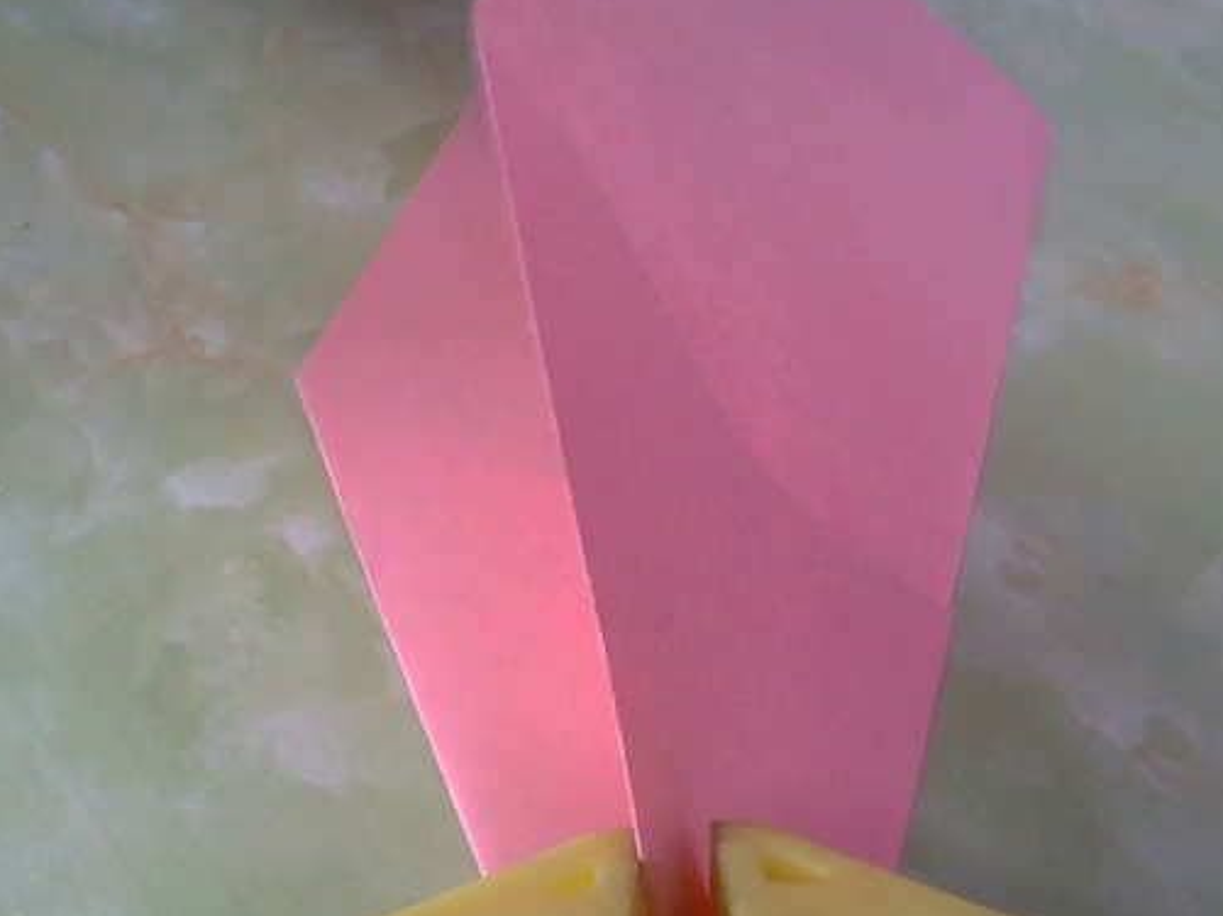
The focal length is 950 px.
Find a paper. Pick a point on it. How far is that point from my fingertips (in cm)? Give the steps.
Where the fingertips would meet: pixel (678, 870), depth ~ 9.3 cm
Paper: pixel (650, 387), depth ~ 14.2 cm
Forward = object depth - fingertip depth = 14.2 - 9.3 = 4.9 cm
Right of the fingertips ~ -0.3 cm
Down from the fingertips ~ -5.3 cm
Straight-line distance = sqrt(forward**2 + right**2 + down**2) = sqrt(4.9**2 + (-0.3)**2 + (-5.3)**2) = 7.2 cm
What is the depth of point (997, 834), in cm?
12.2
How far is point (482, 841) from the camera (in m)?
0.114
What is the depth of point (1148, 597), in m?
0.138
